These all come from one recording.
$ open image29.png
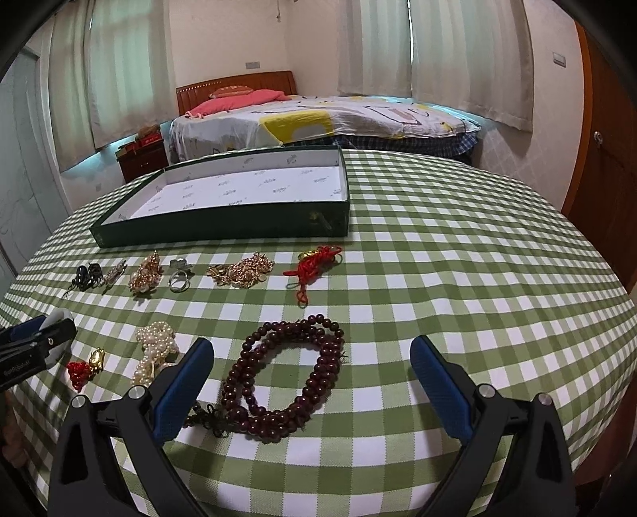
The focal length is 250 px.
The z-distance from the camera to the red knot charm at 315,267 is 6.8 inches.
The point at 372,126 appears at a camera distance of 27.4 inches.
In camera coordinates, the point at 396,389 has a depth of 4.3 inches.
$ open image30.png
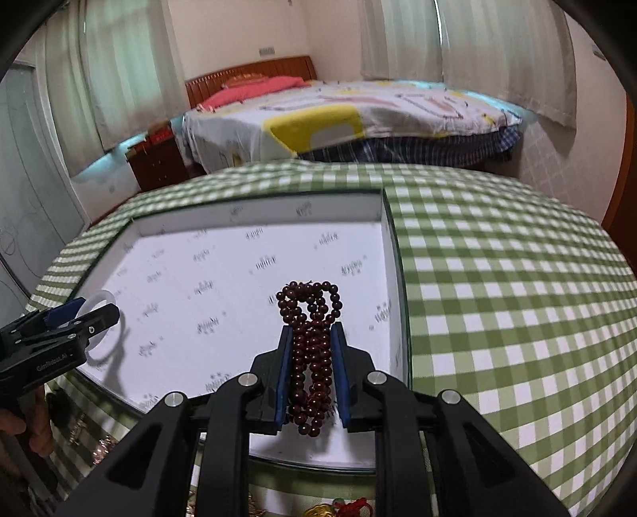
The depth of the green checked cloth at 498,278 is 6.2 inches.
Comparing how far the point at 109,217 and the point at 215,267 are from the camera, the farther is the point at 109,217.
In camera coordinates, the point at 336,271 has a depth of 7.4 inches.
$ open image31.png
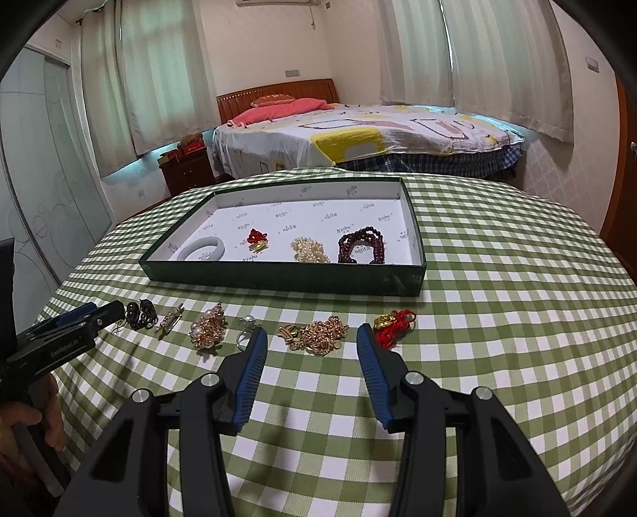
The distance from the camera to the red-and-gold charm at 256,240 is 11.6 inches.
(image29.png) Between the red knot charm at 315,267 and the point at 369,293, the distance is 1.7 inches.
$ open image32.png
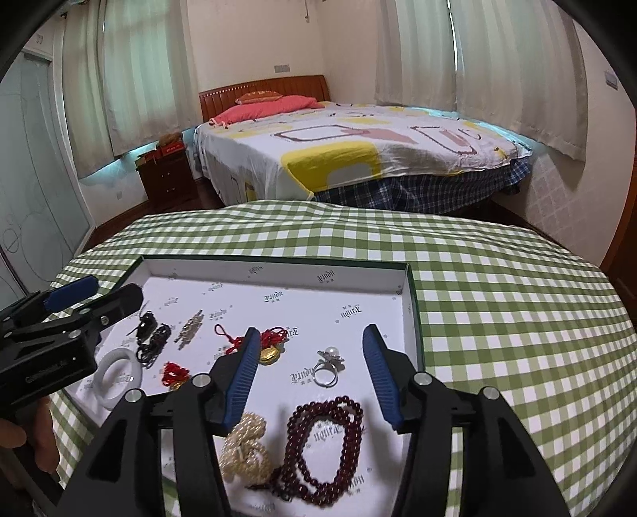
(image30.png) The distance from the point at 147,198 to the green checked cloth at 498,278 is 21.7 inches.
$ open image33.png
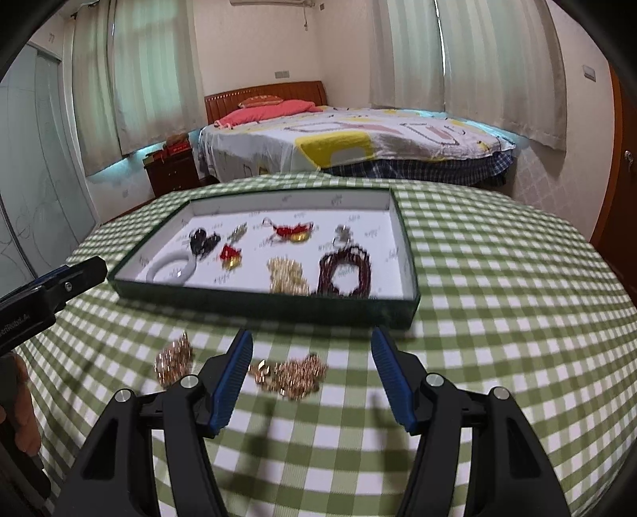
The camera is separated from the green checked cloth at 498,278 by 7.9 inches.
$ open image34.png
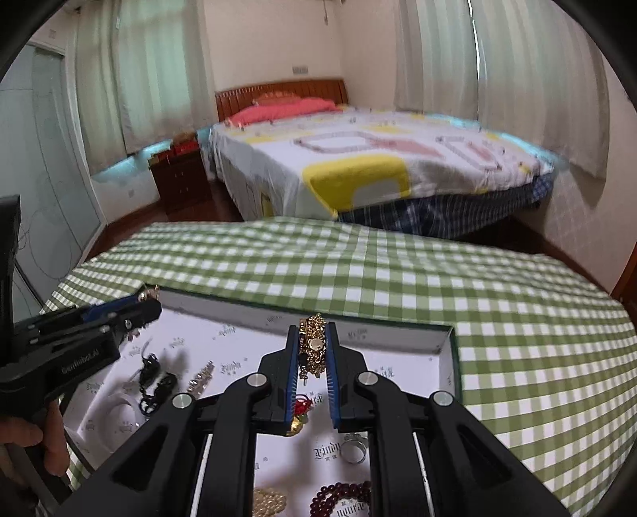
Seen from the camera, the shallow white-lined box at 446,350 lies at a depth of 6.4 inches.
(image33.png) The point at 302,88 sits 85.6 inches from the camera.
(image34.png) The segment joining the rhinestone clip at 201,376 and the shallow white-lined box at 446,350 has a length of 8.1 inches.
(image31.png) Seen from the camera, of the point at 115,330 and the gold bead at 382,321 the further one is the point at 115,330.
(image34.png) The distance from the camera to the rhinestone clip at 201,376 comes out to 7.3 inches.
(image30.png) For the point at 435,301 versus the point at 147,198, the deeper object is the point at 147,198.
